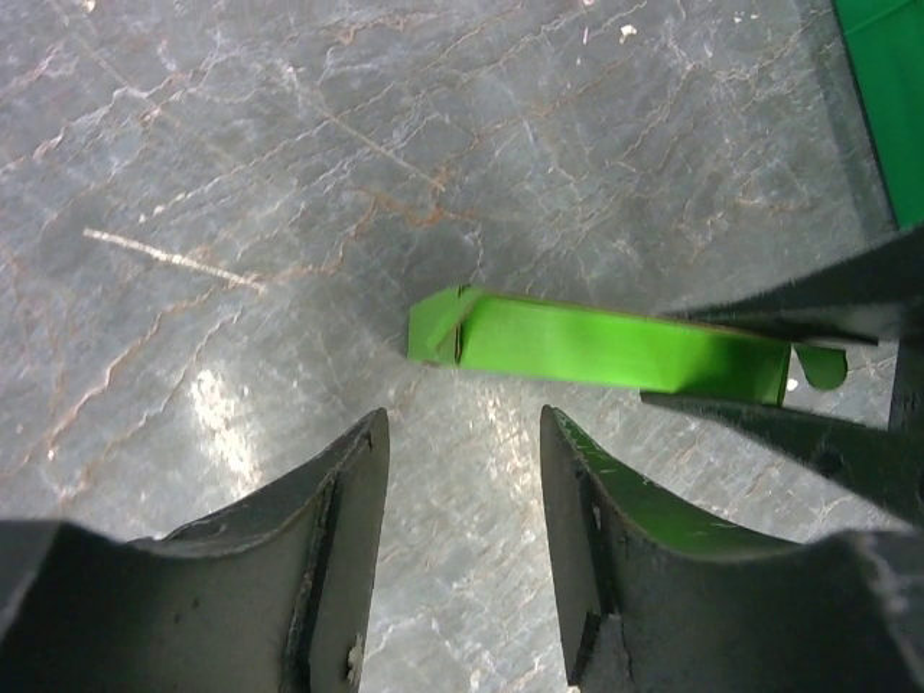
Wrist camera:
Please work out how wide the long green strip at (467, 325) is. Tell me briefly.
I'd put it at 2.4 cm.
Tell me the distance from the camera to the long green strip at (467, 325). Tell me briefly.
Somewhere near 17.1 cm.
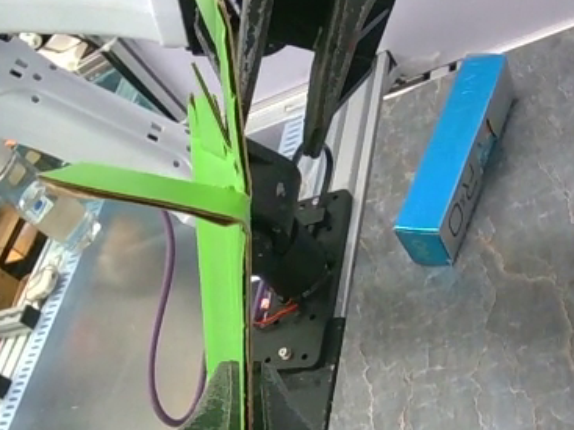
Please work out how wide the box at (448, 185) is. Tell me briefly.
I'd put it at 5.0 cm.
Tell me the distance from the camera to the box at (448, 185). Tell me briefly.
Somewhere near 48.6 cm.
